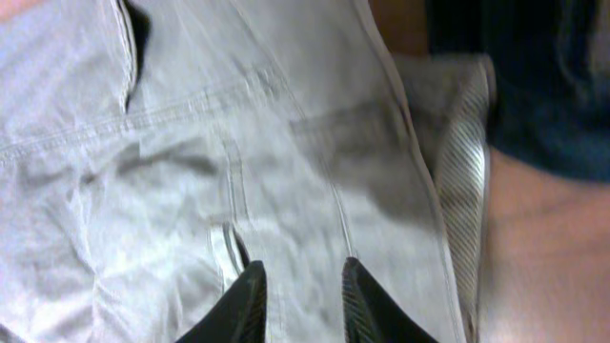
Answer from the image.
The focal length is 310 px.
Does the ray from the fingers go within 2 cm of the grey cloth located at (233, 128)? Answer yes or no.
No

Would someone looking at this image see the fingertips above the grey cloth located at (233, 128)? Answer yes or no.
No

